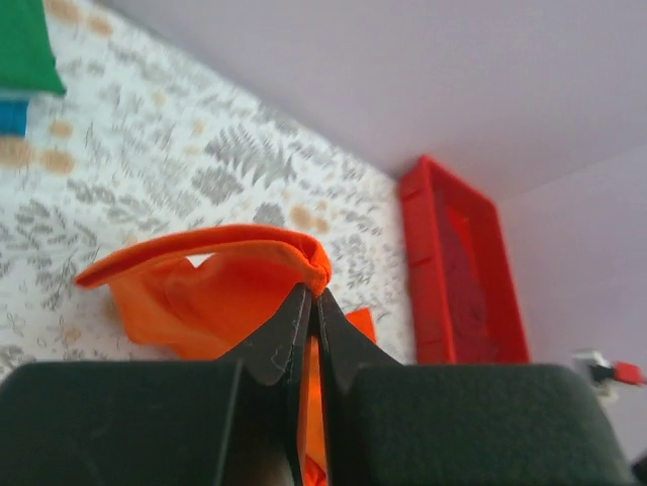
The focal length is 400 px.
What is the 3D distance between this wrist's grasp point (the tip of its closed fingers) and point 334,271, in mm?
460

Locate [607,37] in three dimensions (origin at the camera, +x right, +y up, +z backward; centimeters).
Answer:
(41.2, 29.4, -55.4)

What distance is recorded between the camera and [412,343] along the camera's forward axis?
0.677m

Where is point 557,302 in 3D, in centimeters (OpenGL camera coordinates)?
(48.2, -11.0, -78.2)

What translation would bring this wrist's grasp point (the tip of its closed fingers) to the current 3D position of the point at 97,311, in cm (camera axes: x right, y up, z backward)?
(-20.5, -4.3, -22.4)

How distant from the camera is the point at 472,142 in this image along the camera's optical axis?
743mm

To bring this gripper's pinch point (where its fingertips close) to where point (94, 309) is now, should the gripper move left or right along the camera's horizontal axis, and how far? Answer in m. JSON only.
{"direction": "left", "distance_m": 0.208}

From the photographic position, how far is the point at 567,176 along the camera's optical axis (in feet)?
2.723

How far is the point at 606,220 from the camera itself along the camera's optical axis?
29.74 inches

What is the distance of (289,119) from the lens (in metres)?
0.659

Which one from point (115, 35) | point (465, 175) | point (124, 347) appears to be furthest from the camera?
point (465, 175)

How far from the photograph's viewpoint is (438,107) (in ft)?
2.188

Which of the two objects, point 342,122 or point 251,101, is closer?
point 251,101

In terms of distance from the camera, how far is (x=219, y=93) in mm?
574

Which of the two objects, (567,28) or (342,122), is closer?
(567,28)

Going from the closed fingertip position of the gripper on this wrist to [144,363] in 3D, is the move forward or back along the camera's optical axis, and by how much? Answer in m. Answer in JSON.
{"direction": "back", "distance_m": 0.115}

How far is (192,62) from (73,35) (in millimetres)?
152

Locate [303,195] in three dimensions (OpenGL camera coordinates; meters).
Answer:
(-0.018, 0.079, -0.621)

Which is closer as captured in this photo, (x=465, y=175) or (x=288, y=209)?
(x=288, y=209)

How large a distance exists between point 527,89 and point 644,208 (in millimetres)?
326

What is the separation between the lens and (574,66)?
1.948ft

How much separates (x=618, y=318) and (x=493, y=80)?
475 mm

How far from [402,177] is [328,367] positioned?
78.0 centimetres

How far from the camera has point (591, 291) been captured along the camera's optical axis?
2.436ft

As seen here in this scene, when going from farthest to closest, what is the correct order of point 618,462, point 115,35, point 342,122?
point 342,122, point 115,35, point 618,462

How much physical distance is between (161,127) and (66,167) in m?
0.129

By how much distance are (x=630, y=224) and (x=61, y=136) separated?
2.970ft
